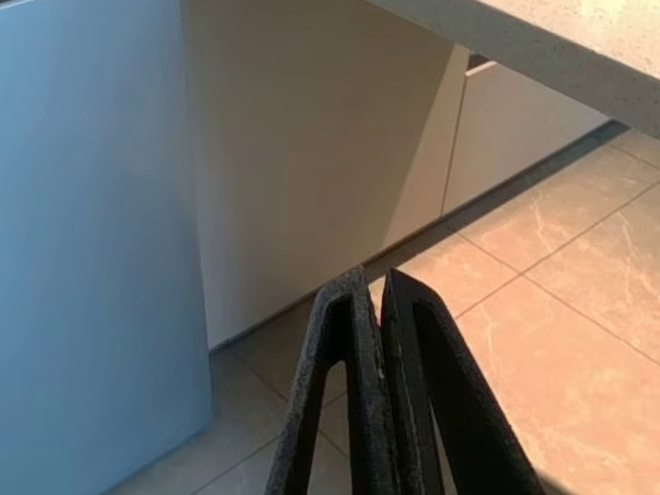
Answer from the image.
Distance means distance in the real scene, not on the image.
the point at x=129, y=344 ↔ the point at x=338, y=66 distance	0.503 m
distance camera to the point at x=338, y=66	1.182 m
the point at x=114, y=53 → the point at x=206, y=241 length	0.405 m
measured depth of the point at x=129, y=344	1.042 m
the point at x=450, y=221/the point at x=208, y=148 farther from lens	the point at x=450, y=221
